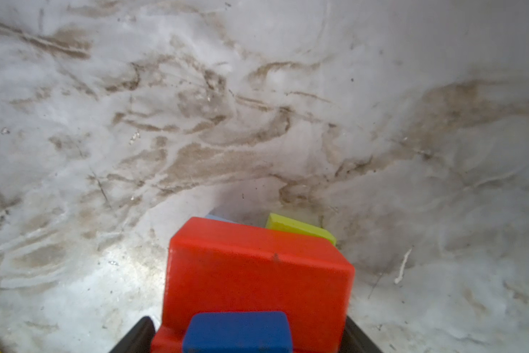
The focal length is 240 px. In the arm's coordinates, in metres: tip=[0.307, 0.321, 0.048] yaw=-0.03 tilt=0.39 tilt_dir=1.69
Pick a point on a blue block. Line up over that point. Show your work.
Blue block: pixel (237, 346)
Going straight down, the gripper lands at: (242, 328)
Gap right in the image ≈ 0.001 m
Gap up in the image ≈ 0.015 m (measured parallel to the ground, though from here the point appears below the landing spot)
Image right, in the arm's axes = (cos(yaw), sin(yaw)) = (cos(-0.03), sin(-0.03)) = (1.000, -0.030)
Image up, in the arm's axes = (-sin(yaw), cos(yaw)) = (0.030, 1.000)
Move = gap right · image right + gap up · image up = 0.001 · (1.000, -0.030) + 0.015 · (0.030, 1.000) = (0.001, 0.015) m
Goal = tip + move = (0.307, 0.321) + (0.001, 0.015) = (0.308, 0.336) m
Length of the move = √(0.001² + 0.015²) = 0.015 m
Already lined up (within 0.02 m)? 0.015 < 0.02, so yes
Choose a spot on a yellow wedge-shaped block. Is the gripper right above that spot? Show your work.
Yellow wedge-shaped block: pixel (280, 223)
Going straight down, the gripper lands at: (242, 328)
Gap right in the image ≈ 0.017 m
Gap up in the image ≈ 0.035 m
Image right, in the arm's axes = (cos(yaw), sin(yaw)) = (cos(-0.03), sin(-0.03)) = (1.000, -0.030)
Image up, in the arm's axes = (-sin(yaw), cos(yaw)) = (0.030, 1.000)
Move = gap right · image right + gap up · image up = 0.017 · (1.000, -0.030) + 0.035 · (0.030, 1.000) = (0.018, 0.034) m
Goal = tip + move = (0.307, 0.321) + (0.018, 0.034) = (0.325, 0.355) m
Length of the move = √(0.018² + 0.034²) = 0.038 m
Lined up (within 0.02 m)? 0.038 ≥ 0.02, so no
